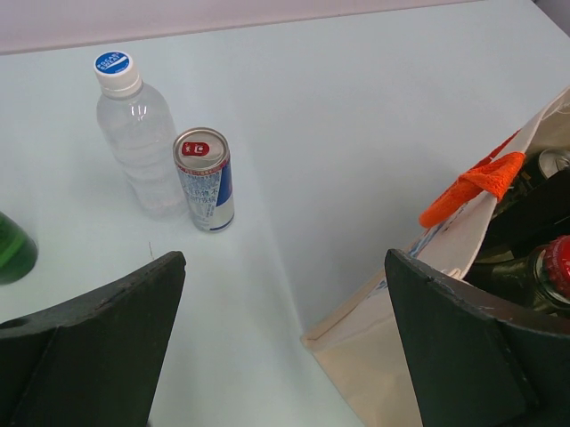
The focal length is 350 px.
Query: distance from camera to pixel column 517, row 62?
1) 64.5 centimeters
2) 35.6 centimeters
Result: 1
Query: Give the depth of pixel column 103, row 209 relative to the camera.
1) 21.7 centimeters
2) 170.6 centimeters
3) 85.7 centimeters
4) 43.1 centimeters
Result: 4
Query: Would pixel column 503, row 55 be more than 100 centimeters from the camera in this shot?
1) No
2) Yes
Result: 1
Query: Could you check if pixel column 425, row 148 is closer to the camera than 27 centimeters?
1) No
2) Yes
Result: 1
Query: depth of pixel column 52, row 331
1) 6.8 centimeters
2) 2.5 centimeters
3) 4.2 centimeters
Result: 1
